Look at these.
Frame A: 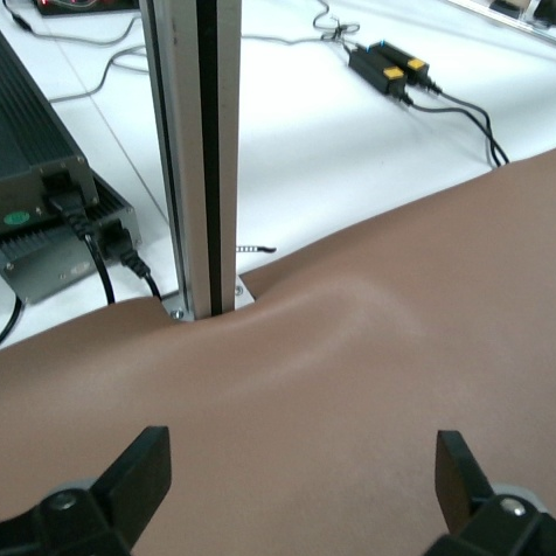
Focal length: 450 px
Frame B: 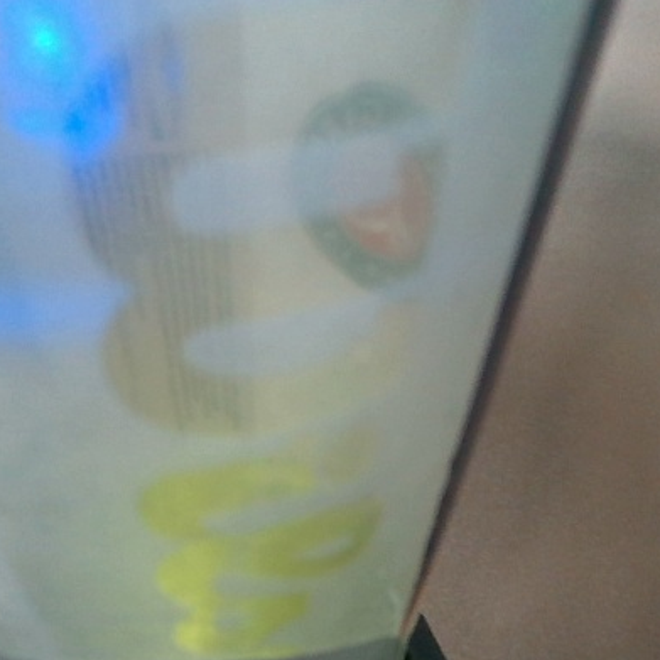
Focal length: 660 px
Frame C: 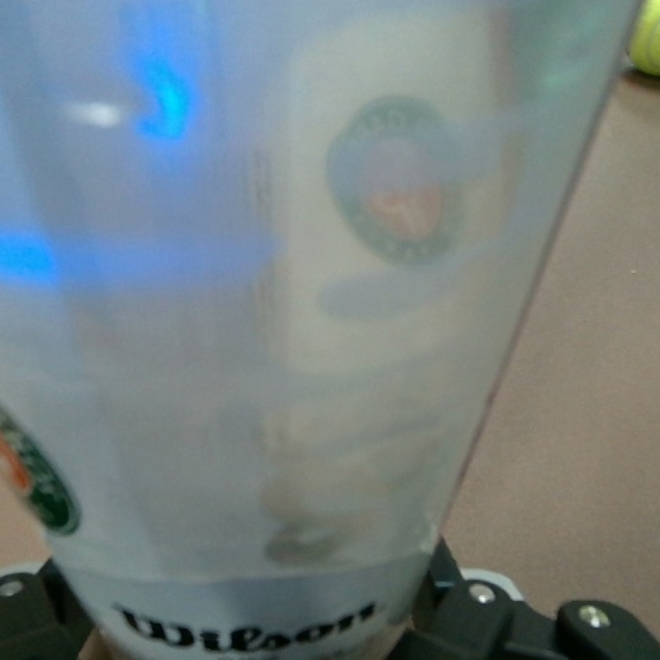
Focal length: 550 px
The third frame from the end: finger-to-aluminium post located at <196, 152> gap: 19.0 cm
